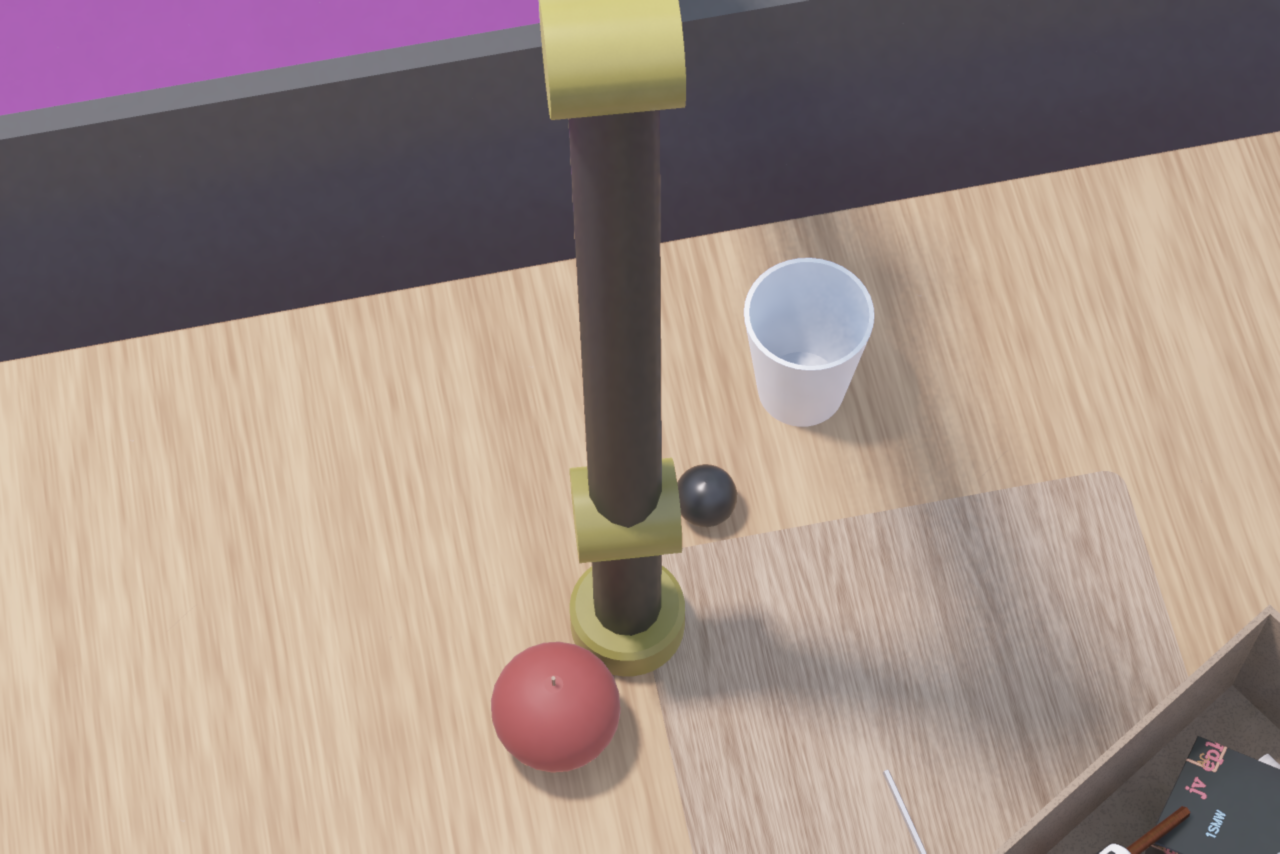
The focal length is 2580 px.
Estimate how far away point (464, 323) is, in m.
1.83
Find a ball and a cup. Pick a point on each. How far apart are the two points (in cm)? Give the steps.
Ball: pixel (706, 495), depth: about 172.0 cm
Cup: pixel (806, 333), depth: about 179.6 cm
Offset across the image: about 13.2 cm
Depth offset = 179.6 - 172.0 = 7.6 cm
Distance = sqrt(offset across the image^2 + depth offset^2) = sqrt(13.2^2 + 7.6^2) = 15.2 cm
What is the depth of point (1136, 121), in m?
2.05
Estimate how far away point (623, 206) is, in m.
1.27
